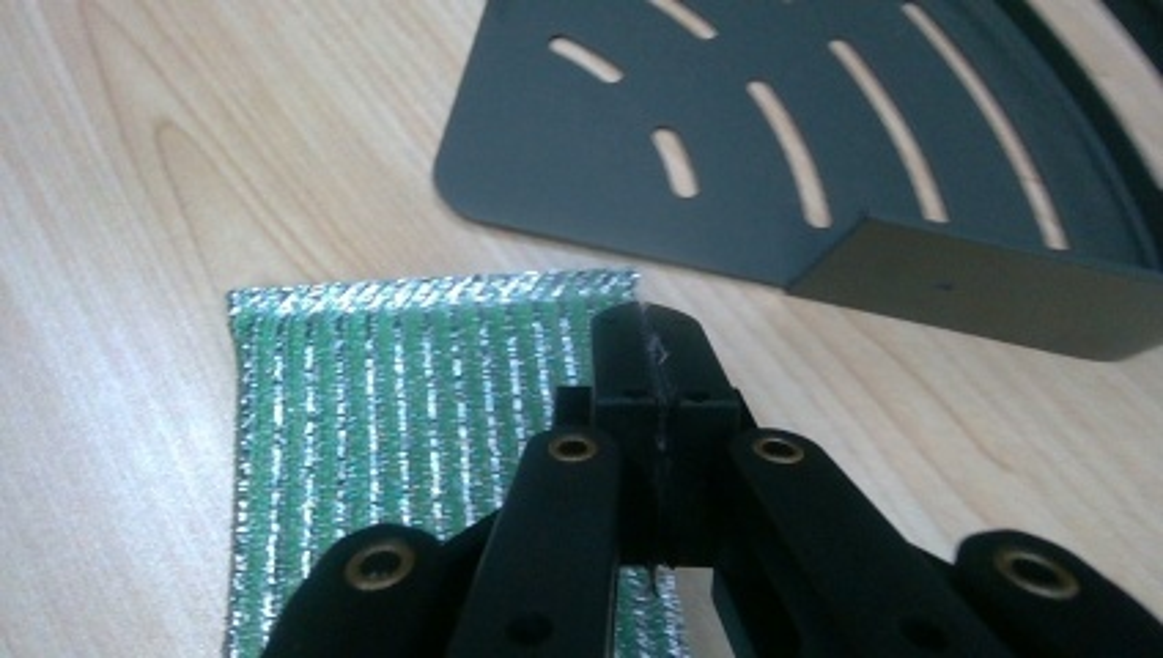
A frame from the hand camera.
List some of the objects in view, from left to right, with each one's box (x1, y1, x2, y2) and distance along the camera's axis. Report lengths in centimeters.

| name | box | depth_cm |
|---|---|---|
| green silver scrubbing pad | [225, 271, 686, 658] | 14.0 |
| black metal corner shelf | [436, 0, 1163, 359] | 19.2 |

